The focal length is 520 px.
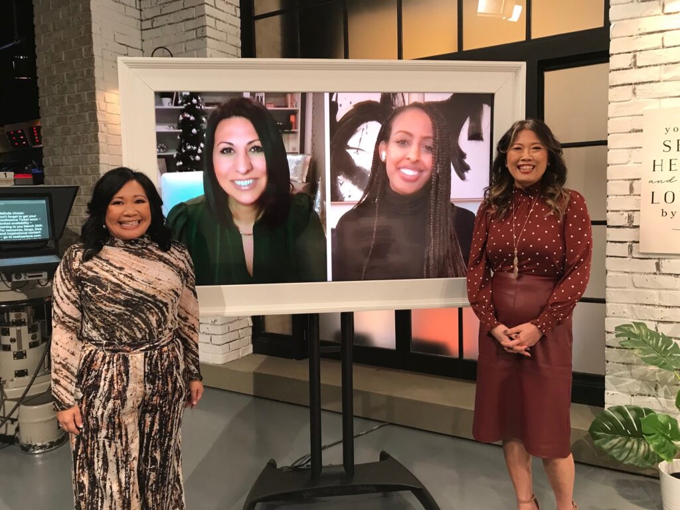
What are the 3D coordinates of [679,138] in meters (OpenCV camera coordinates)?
(1.38, -0.47, 2.14)

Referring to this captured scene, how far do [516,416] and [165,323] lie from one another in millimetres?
1265

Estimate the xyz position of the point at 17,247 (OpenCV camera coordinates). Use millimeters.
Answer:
(-1710, -40, 2781)

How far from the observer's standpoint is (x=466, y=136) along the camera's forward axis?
6.58 feet

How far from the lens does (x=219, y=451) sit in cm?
275

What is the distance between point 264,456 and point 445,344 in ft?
4.47

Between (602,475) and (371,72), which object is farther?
(602,475)

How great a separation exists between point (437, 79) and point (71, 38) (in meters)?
2.70

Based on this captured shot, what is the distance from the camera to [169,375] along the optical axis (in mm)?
1659

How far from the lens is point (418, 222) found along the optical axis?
6.58 ft

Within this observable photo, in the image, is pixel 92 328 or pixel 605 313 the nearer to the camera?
pixel 92 328

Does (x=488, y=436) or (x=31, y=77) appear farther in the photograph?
(x=31, y=77)

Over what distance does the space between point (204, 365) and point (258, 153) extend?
7.22ft

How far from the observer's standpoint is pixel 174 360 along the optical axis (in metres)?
1.69

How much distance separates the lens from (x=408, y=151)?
1962 mm

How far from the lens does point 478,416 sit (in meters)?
1.93

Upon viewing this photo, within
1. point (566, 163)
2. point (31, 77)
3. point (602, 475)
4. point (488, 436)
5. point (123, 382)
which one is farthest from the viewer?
point (31, 77)

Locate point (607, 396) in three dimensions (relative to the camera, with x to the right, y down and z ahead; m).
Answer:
(1.23, 0.65, 2.40)

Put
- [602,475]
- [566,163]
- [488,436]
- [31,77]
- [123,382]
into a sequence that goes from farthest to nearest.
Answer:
[31,77] → [566,163] → [602,475] → [488,436] → [123,382]

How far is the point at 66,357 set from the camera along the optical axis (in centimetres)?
158

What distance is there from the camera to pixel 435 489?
2338 mm

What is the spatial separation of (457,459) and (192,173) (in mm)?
1871

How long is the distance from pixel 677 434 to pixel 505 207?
3.60ft
